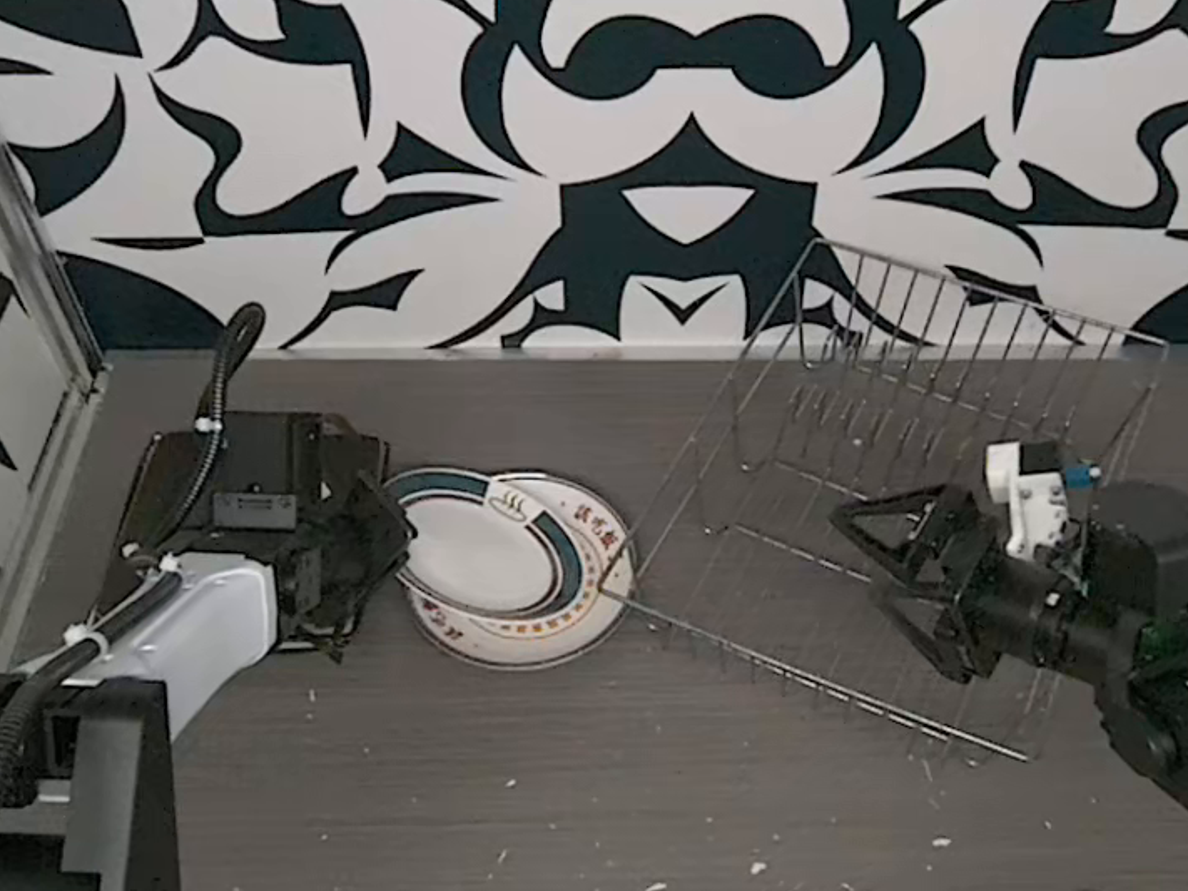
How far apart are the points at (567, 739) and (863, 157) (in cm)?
57.3
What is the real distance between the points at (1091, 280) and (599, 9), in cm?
54.9
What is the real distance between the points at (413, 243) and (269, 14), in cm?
24.2
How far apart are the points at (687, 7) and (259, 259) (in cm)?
47.1
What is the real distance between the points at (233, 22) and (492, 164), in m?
0.242
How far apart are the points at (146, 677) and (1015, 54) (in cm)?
85.4
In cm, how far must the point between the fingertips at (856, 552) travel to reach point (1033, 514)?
11.5
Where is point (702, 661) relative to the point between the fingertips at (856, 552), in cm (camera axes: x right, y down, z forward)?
-9.3, 9.3, 15.2
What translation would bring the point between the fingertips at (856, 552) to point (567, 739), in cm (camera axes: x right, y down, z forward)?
-19.8, 15.4, 14.9
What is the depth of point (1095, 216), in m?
1.184
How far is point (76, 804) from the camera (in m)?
0.495
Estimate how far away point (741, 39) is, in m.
1.029
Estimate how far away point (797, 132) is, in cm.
110.9
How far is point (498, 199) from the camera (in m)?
1.161
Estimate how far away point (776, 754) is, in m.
0.976
